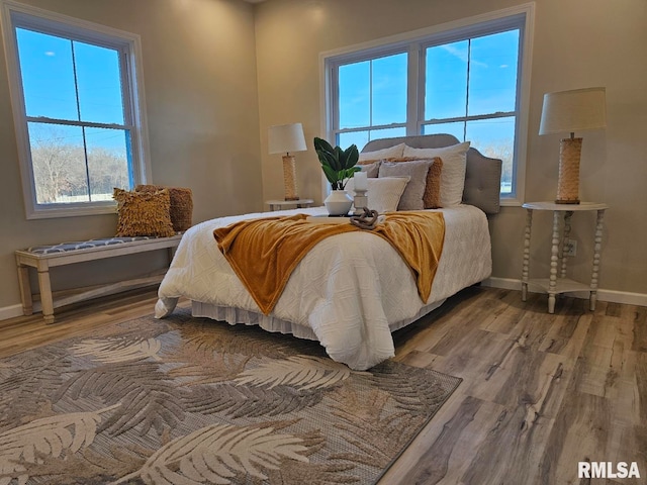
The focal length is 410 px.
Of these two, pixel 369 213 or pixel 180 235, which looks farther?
pixel 180 235

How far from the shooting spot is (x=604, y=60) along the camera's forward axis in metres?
2.89

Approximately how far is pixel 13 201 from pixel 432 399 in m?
3.16

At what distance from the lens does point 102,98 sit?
355 cm

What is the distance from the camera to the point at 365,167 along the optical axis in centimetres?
349

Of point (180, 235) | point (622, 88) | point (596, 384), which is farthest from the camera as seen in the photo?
point (180, 235)

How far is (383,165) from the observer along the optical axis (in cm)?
339

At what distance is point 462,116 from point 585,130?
113 cm

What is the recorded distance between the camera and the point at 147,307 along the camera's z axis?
10.4 feet

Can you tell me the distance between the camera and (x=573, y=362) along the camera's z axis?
2039 mm

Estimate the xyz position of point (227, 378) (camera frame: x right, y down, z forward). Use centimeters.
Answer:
(-45, 65, 194)

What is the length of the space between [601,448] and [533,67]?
2.81m

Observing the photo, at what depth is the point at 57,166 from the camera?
3258 millimetres

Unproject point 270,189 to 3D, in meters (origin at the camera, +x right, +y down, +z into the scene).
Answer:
(-0.65, -0.65, 4.97)

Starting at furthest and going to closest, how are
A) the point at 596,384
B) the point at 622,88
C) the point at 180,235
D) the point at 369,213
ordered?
the point at 180,235
the point at 622,88
the point at 369,213
the point at 596,384

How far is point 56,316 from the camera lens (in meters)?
2.99

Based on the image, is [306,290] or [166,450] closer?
[166,450]

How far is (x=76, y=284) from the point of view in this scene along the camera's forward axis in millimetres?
3340

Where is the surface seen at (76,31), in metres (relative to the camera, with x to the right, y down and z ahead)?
(-2.01, -1.71, 3.30)

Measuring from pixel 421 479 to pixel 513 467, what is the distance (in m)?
0.31

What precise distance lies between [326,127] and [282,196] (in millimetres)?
986

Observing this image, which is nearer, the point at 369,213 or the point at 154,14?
the point at 369,213

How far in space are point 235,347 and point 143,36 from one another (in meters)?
3.06
